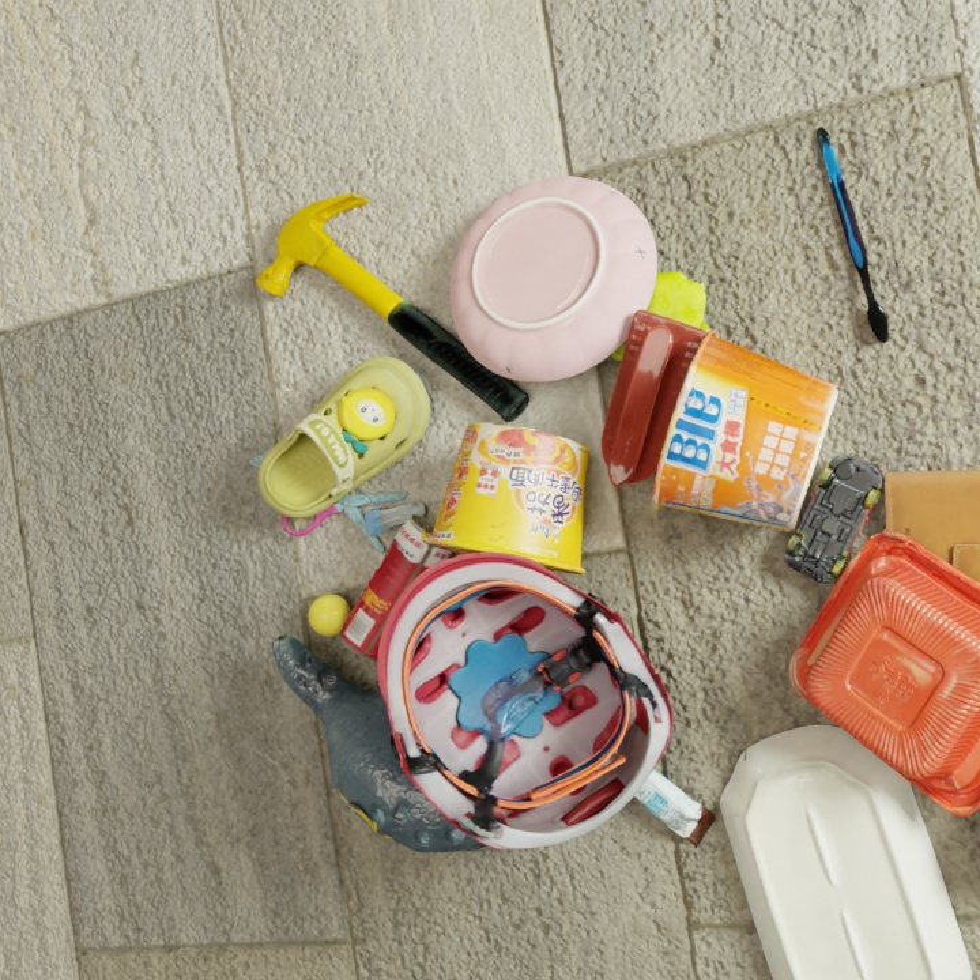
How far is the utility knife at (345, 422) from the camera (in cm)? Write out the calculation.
Edge pixels: (265, 489), (399, 359)
Real size parallel to the image plane ≈ 17.7 cm
Size in pixels = √((399 - 265)² + (489 - 359)²) = 187 px
Focal length ≈ 1250 px
Distance = focal length · real size / size in pixels = 1250 · 17.7 / 187 = 118.3 cm
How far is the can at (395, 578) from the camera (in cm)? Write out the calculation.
Edge pixels: (426, 529), (343, 639)
Real size parallel to the image plane ≈ 12.7 cm
Size in pixels = √((426 - 343)² + (639 - 529)²) = 138 px
Distance = focal length · real size / size in pixels = 1250 · 12.7 / 138 = 115.0 cm
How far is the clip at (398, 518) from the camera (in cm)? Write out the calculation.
Edge pixels: (366, 522), (426, 511)
Real size parallel to the image plane ≈ 5.6 cm
Size in pixels = √((426 - 366)² + (522 - 511)²) = 61 px
Distance = focal length · real size / size in pixels = 1250 · 5.6 / 61 = 114.8 cm
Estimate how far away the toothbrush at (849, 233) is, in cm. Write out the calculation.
Edge pixels: (818, 129), (884, 342)
Real size parallel to the image plane ≈ 18.3 cm
Size in pixels = √((884 - 818)² + (342 - 129)²) = 223 px
Distance = focal length · real size / size in pixels = 1250 · 18.3 / 223 = 102.6 cm
